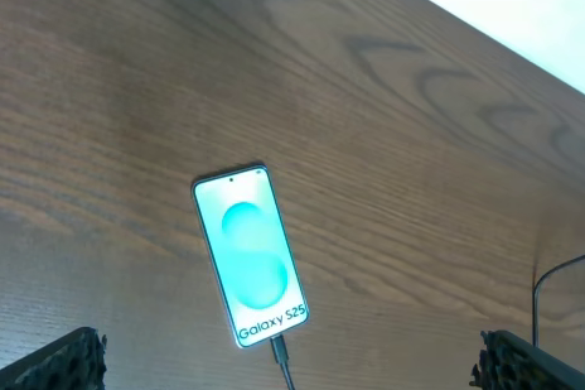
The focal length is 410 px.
If we only count the gripper's forward direction, how far is the phone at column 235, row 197 from the fingertips? Report lengths in centimetres. Round it. Spell it out.
Answer:
Twenty-five centimetres.
Do I correct left or right to get aligned with the phone?
Answer:
Left.
